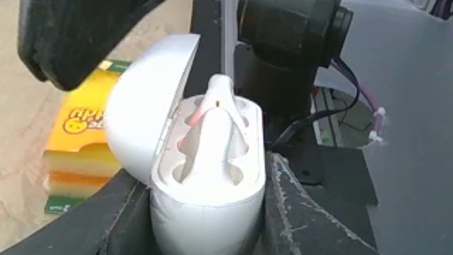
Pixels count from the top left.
### Need to know how long the white charging case @ <196, 149> is before moving on. In millimeters, please. Answer in JSON.
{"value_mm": 49}

